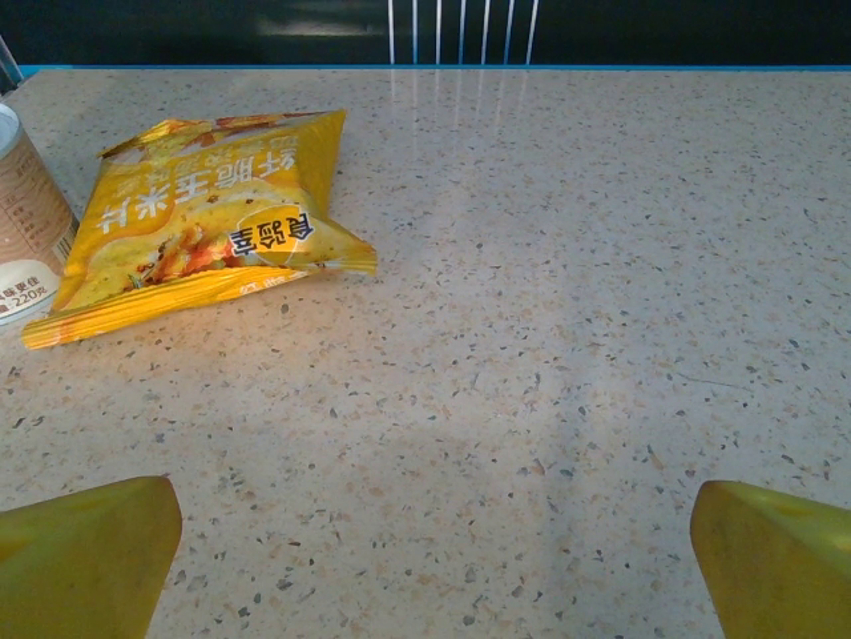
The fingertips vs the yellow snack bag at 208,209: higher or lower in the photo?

Lower.

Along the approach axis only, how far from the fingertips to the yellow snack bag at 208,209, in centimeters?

Around 13.4 centimeters.

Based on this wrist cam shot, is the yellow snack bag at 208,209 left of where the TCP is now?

Yes.

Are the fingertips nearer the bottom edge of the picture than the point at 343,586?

No.

